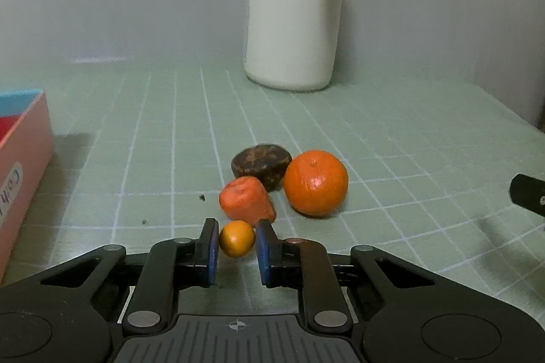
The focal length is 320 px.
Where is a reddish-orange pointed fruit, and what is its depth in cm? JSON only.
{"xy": [245, 201], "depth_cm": 19.1}
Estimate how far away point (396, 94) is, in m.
0.458
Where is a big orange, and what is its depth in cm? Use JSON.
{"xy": [316, 183], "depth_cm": 18.9}
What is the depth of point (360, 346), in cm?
5.2
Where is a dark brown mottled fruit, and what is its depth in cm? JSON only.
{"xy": [261, 165], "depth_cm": 21.6}
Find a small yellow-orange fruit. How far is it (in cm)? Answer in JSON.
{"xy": [237, 238], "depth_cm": 13.6}
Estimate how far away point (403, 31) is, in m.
0.530
